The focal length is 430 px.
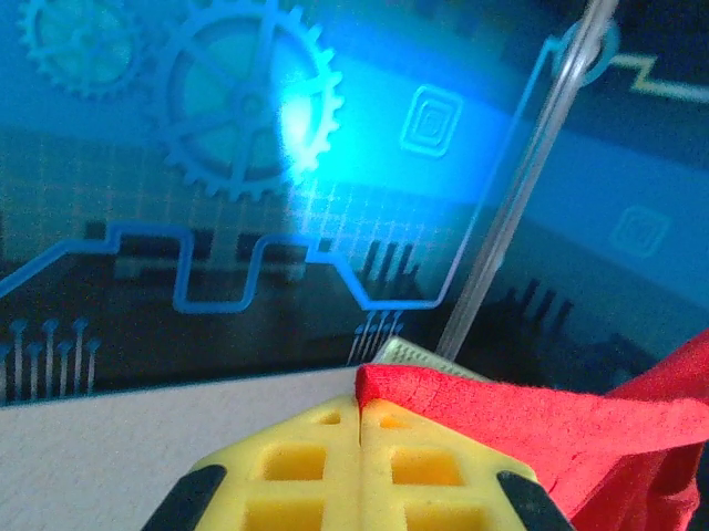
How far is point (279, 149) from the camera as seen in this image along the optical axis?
66.4cm

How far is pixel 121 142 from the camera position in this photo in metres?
0.556

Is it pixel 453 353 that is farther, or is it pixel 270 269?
pixel 453 353

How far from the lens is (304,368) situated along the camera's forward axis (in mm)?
914

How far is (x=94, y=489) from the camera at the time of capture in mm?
547

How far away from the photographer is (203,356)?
775mm

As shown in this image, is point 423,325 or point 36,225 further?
point 423,325

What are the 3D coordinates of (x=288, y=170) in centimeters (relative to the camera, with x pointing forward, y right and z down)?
(68.8, -10.5, -15.0)

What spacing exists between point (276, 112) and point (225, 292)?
0.309 metres

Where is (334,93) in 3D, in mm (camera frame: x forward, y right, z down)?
(663, -31, -265)

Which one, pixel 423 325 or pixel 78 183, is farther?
pixel 423 325

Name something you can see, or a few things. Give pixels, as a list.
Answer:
- cloth (500, 427)

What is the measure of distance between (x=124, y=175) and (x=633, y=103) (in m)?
0.847

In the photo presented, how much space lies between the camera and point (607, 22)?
80.2 centimetres

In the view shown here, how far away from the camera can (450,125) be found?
79.9 cm

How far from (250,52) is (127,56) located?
15.3 cm

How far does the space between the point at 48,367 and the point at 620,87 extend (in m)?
1.076

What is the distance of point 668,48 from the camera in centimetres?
72.4
